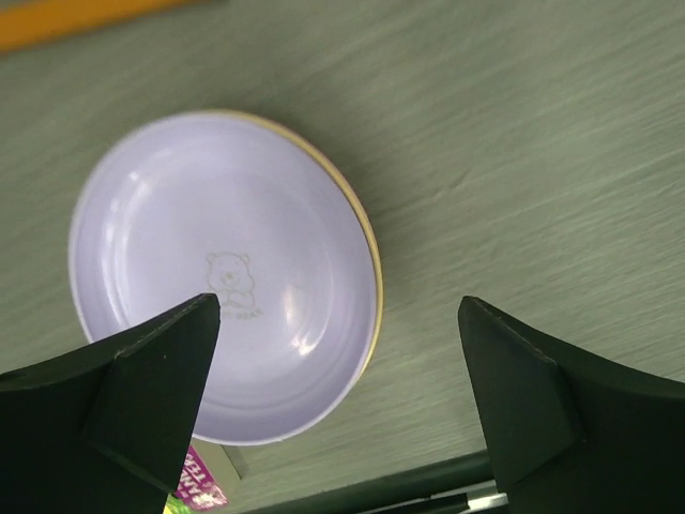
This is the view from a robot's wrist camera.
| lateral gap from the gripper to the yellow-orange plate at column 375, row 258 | 2.0cm right |
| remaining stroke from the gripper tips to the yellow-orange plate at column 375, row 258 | 6.6cm |
